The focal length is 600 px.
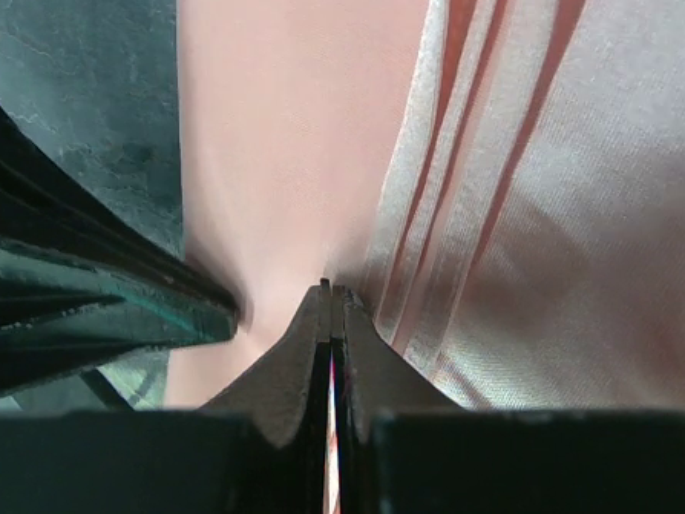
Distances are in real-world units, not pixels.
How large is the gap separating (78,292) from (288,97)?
0.078 metres

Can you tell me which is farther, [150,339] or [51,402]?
[51,402]

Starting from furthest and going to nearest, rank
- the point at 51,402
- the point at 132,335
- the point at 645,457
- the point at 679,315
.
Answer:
the point at 51,402, the point at 132,335, the point at 679,315, the point at 645,457

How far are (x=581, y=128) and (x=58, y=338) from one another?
148 mm

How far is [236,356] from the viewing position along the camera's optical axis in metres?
0.193

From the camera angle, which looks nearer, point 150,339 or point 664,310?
point 664,310

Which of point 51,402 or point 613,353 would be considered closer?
point 613,353

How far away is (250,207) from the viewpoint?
0.533ft

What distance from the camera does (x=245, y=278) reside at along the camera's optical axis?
175mm

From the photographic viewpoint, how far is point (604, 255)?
0.103 m

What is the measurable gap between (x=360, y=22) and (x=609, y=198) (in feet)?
0.191

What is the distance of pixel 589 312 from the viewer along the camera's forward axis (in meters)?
0.109

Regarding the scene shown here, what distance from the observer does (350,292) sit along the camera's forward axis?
142 mm

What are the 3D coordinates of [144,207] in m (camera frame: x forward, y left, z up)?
(0.210, 0.070, 0.017)

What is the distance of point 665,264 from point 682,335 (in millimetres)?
12

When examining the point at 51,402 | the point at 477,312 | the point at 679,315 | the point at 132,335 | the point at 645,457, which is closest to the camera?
the point at 645,457

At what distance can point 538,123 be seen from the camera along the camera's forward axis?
0.102m

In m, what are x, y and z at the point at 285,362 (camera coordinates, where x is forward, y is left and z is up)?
(0.098, 0.009, -0.017)

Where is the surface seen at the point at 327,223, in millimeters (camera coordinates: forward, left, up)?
(145, 4, 8)

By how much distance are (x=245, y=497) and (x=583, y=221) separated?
0.084m

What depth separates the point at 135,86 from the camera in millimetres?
184

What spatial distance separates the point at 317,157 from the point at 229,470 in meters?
0.111

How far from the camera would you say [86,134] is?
0.218m
